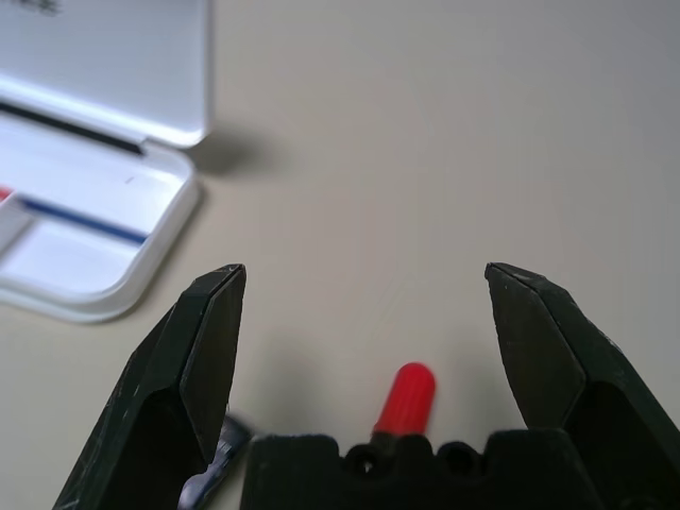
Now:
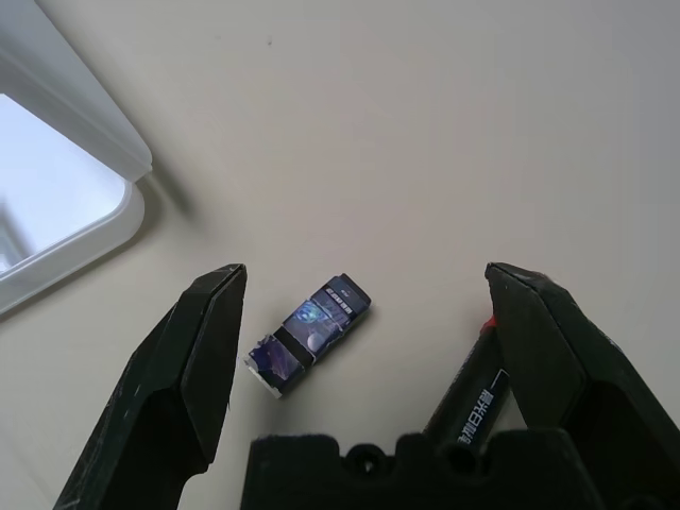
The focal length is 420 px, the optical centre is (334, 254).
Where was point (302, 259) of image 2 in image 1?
hidden
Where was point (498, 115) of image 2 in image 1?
[359, 212]
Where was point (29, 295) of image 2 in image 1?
out of view
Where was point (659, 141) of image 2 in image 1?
[502, 217]
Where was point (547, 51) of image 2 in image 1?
[396, 148]
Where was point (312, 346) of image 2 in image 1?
[185, 501]
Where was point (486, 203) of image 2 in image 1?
[357, 301]
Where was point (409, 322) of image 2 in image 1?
hidden
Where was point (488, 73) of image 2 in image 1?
[344, 175]
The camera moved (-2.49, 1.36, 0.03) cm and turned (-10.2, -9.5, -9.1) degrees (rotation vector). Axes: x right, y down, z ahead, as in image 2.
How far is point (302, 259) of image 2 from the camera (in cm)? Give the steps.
Same point in image 1: hidden, so can't triangulate
Estimated depth ≈ 15.8 cm
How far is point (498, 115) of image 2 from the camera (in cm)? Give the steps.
Same point in image 1: (359, 212)
Lens distortion: small
Corrected for the turn = (359, 212) rotated by (10.2, 9.5, 9.1) degrees = (445, 143)
Shift in x = 445 − 498 = -53 px
Pixels from centre = 445 − 334 = 111 px
Depth = (focal length × move right − pixels from centre × move ahead) / shift = (420 × (-2.49) − 111 × 0.03) / (-53) = (-1045.8 − 3.33) / (-53) = -1049.13 / (-53) = 19.8 cm
